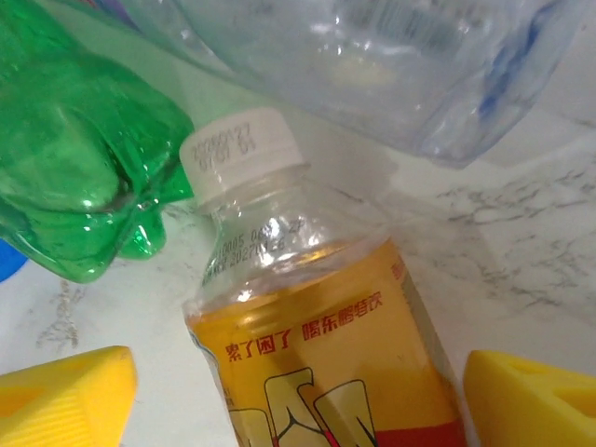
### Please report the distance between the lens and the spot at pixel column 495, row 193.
0.109 metres.

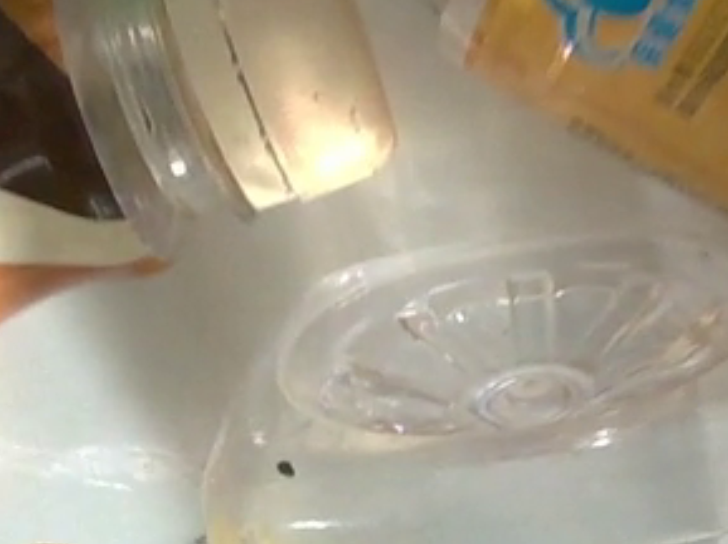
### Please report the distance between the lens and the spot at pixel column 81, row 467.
0.149 metres.

